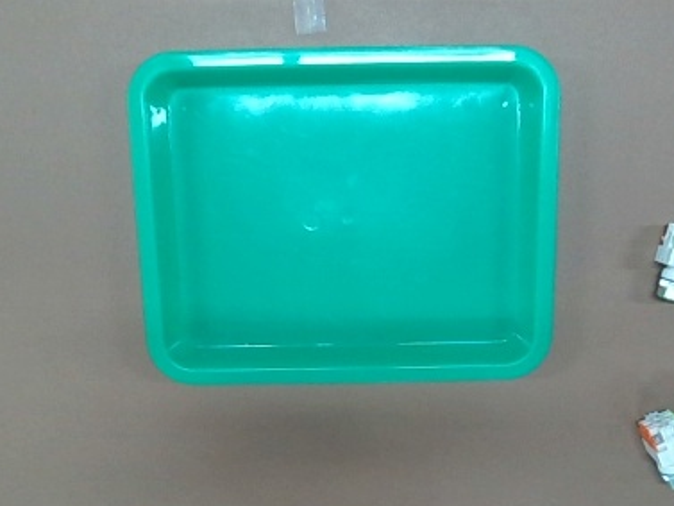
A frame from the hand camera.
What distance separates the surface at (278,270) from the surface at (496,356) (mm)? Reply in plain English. Between the surface at (278,270) and the surface at (496,356), the distance is 196 mm.
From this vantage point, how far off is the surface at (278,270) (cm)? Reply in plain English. In this image, the depth of the surface at (278,270) is roughly 58.7 cm.
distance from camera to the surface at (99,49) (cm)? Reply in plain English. The camera sees the surface at (99,49) at a depth of 56.5 cm.
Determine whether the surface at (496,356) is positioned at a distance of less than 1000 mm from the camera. Yes.
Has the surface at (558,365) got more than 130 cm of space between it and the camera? No.
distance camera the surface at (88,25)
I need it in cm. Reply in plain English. The camera sees the surface at (88,25) at a depth of 56.3 cm.
